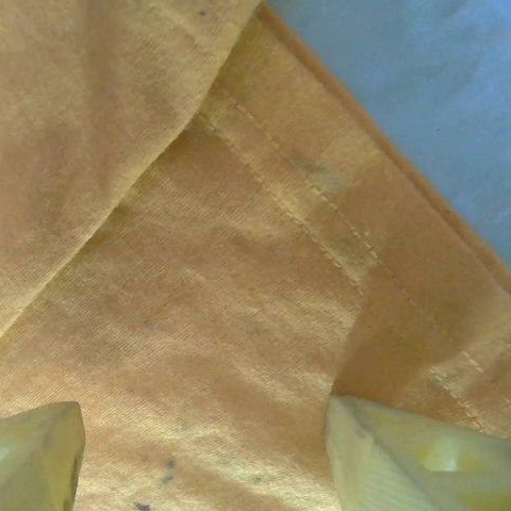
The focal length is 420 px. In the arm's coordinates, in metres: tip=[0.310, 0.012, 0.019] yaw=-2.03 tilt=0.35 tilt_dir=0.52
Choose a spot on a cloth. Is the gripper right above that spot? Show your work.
Cloth: pixel (131, 212)
Going straight down, the gripper lands at: (214, 398)
Gap right in the image ≈ -0.018 m
Gap up in the image ≈ 0.046 m
Image right, in the arm's axes = (cos(yaw), sin(yaw)) = (cos(-2.03), sin(-2.03)) = (-0.443, -0.896)
Image up, in the arm's axes = (-sin(yaw), cos(yaw)) = (0.896, -0.443)
Move = gap right × image right + gap up × image up = -0.018 × (-0.443, -0.896) + 0.046 × (0.896, -0.443) = (0.049, -0.004) m
Goal = tip + move = (0.310, 0.012) + (0.049, -0.004) = (0.359, 0.008) m
Length of the move = √(0.049² + (-0.004)²) = 0.049 m
Lined up (within 0.02 m)? 0.049 ≥ 0.02, so no
